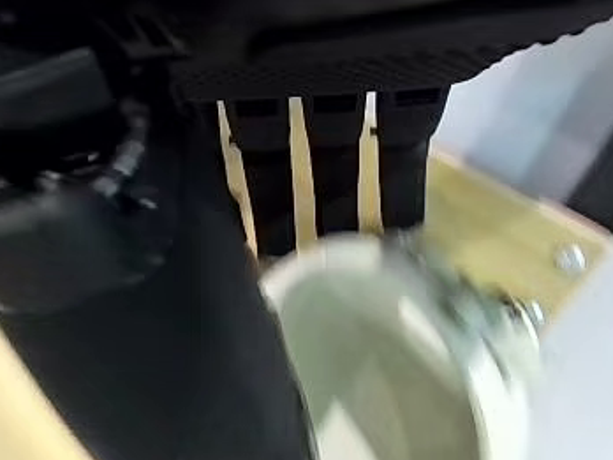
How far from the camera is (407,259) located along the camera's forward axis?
136 millimetres

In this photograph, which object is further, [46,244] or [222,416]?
[222,416]

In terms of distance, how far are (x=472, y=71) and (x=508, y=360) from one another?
0.256 feet

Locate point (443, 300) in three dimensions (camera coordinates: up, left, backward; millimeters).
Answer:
(-17, -32, -129)

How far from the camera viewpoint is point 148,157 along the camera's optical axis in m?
0.06

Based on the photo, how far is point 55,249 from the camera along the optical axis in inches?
2.17

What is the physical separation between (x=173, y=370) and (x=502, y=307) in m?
0.09

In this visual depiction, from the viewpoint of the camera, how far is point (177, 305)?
64 mm

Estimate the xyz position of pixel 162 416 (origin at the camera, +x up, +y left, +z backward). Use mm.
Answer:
(-25, 19, -71)

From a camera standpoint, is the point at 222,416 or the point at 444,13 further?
the point at 222,416

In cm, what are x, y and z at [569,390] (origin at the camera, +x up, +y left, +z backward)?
(-6.4, -10.5, -22.1)

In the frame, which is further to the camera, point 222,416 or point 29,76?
point 222,416

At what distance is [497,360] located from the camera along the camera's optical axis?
12.4 centimetres

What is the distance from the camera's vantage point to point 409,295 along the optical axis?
13.2cm

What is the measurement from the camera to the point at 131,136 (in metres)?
0.06

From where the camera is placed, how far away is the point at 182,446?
3.01 inches

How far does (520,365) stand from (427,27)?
93mm

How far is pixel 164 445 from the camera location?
0.07 m

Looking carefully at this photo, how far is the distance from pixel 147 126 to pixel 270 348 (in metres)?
0.04

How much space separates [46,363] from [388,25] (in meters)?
0.06
